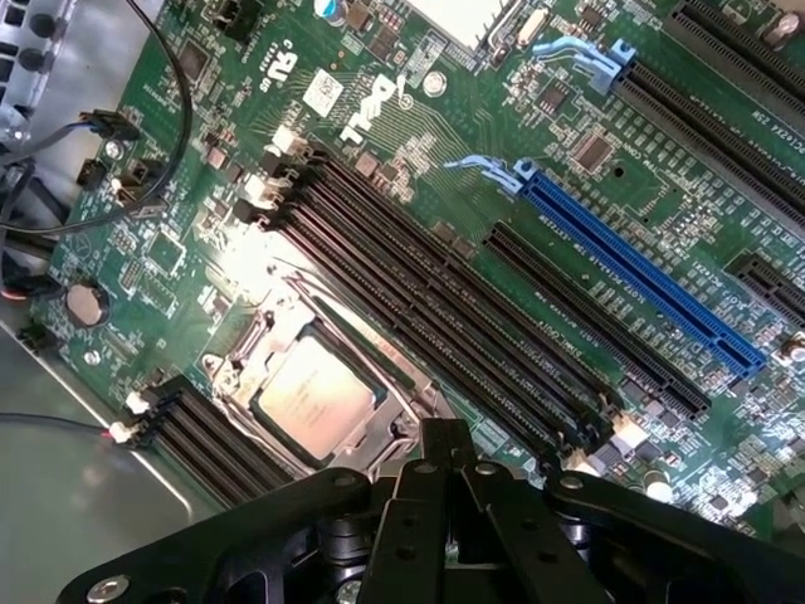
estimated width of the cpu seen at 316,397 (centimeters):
3.9
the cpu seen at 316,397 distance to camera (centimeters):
19.9
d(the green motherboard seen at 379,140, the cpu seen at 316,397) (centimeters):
10.2
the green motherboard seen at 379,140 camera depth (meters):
0.177
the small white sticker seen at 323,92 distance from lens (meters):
0.179
